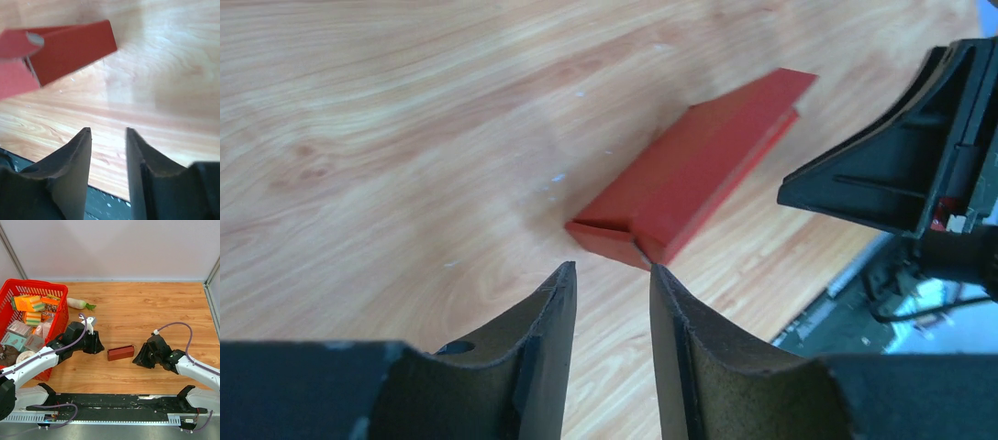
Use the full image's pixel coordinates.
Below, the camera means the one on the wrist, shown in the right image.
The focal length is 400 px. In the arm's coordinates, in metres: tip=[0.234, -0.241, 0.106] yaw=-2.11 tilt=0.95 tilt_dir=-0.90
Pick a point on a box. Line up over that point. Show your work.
Box: pixel (693, 169)
Going straight down, the gripper lands at: (537, 247)
Gap right in the image ≈ 0.053 m
Gap up in the image ≈ 0.043 m
Image right, in the arm's axes = (cos(yaw), sin(yaw)) = (cos(-2.11), sin(-2.11)) = (-0.513, -0.858)
Image up, in the arm's axes = (-sin(yaw), cos(yaw)) = (0.858, -0.513)
Move = gap right · image right + gap up · image up = 0.053 · (-0.513, -0.858) + 0.043 · (0.858, -0.513) = (0.010, -0.068) m
Goal = tip + move = (0.234, -0.241) + (0.010, -0.068) = (0.244, -0.309) m
Distance to move = √(0.010² + (-0.068)²) = 0.069 m
Lined up already (within 0.02 m)? 0.069 ≥ 0.02, so no
